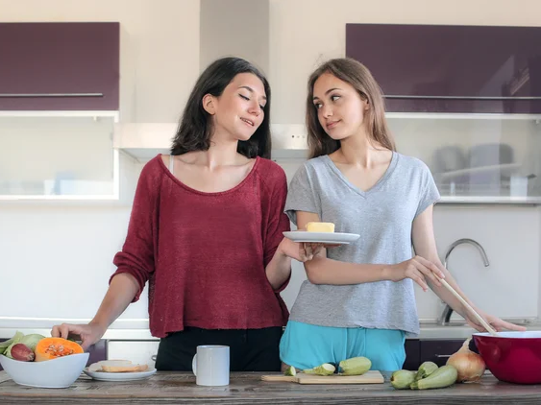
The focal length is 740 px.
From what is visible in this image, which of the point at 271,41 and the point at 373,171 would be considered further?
the point at 271,41

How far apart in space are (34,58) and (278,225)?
6.18 ft

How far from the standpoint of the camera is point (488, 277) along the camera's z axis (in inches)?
155

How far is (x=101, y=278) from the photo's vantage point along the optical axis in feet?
12.7

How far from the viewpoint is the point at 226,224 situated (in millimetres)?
2123

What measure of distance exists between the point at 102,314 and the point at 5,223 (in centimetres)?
211

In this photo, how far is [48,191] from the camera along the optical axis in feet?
11.6

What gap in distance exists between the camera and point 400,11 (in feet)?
12.9

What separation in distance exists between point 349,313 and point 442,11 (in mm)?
2488

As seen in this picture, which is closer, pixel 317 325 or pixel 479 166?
pixel 317 325

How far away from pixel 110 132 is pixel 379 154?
176cm

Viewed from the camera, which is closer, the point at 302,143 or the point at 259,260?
the point at 259,260

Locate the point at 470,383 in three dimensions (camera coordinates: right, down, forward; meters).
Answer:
(0.44, 0.40, 1.64)

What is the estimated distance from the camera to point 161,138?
3.36 m

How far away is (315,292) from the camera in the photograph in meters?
2.03

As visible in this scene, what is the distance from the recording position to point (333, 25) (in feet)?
12.9

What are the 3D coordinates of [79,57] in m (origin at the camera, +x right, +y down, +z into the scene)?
(-0.90, -0.69, 3.48)

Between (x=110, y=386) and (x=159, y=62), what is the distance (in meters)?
2.59

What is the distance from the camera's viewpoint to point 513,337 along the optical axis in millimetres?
1627

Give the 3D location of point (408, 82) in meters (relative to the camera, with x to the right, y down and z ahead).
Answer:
(0.65, -0.57, 3.49)

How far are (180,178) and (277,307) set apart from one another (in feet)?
1.58
